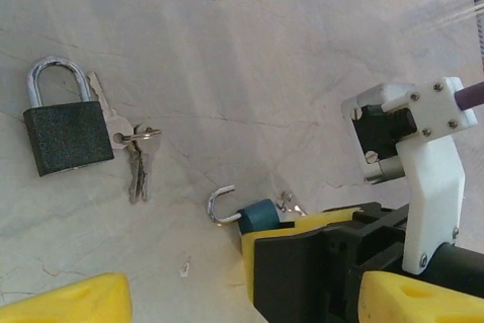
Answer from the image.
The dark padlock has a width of 0.031 metres.
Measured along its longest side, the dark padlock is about 0.051 metres.
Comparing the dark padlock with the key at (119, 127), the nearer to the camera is the dark padlock.
